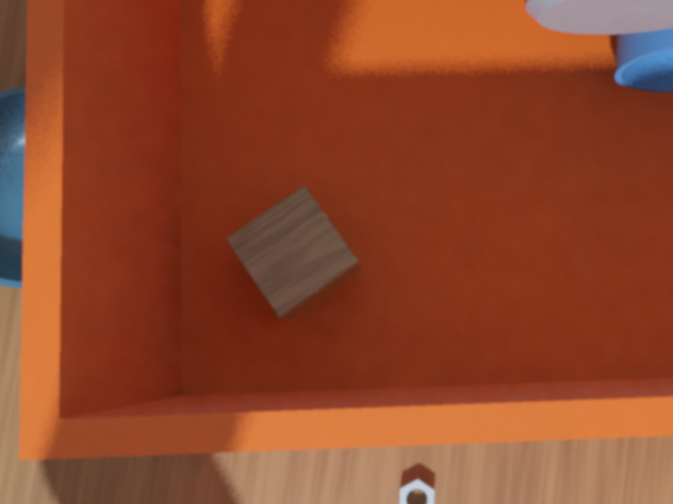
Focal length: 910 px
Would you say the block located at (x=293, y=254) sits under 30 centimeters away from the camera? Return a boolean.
false
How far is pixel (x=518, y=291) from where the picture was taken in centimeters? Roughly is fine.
44
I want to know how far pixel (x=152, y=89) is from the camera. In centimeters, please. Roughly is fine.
41
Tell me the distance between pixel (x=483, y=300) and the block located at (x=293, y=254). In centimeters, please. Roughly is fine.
10
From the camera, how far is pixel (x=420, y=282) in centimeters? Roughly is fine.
45
